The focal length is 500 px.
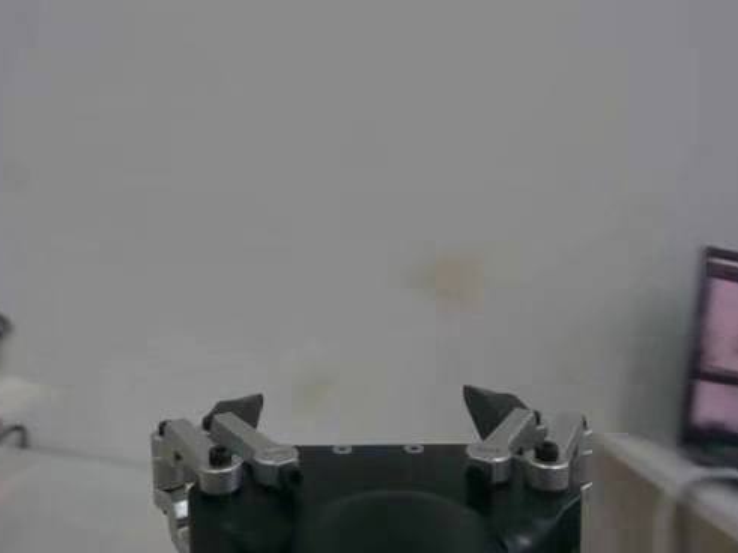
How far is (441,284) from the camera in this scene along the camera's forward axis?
67.5 cm

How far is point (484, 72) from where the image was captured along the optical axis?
668 mm

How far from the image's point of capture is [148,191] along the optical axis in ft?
2.102

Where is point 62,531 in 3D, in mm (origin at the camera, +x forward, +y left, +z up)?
(476, 310, -257)

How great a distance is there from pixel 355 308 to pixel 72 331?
0.376 meters

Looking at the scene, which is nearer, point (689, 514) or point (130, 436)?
point (689, 514)

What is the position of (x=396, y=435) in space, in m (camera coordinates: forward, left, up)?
(0.679, -0.036, -0.218)

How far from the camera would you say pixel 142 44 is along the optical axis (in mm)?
640

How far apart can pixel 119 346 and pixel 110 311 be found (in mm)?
48

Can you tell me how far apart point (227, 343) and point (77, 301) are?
210mm

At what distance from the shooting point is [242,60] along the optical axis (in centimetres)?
64.6

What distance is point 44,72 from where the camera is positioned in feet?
2.116

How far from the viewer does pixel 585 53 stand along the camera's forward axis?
68.1 cm

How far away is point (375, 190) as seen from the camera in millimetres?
659

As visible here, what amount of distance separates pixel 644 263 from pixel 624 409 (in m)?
0.207

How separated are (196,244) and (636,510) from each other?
2.047 feet

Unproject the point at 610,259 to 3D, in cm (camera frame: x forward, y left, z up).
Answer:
(70.0, -33.3, 2.4)

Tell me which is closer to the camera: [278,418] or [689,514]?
[689,514]

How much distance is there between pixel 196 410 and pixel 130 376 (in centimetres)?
9.9

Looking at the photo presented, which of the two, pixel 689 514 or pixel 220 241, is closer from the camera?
pixel 689 514

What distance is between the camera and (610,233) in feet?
2.291
